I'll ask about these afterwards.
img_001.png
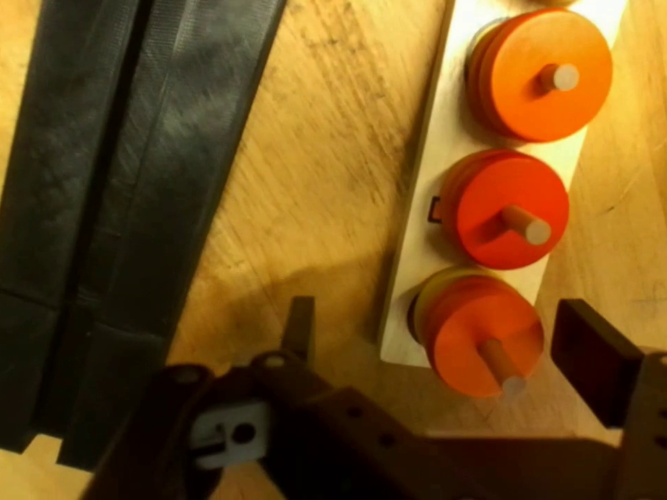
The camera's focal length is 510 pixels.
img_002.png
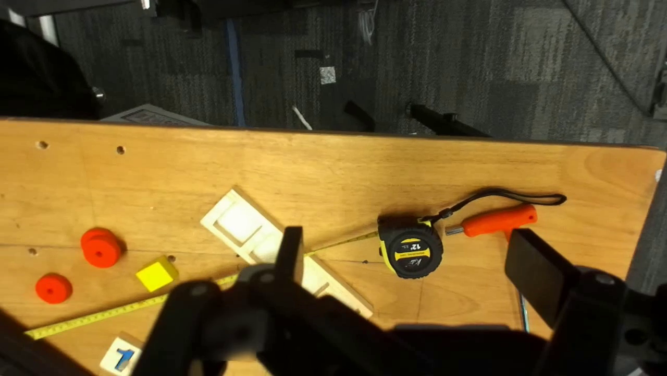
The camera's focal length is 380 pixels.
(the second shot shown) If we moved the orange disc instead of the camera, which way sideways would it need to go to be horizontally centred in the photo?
Right.

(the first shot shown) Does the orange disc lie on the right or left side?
Right.

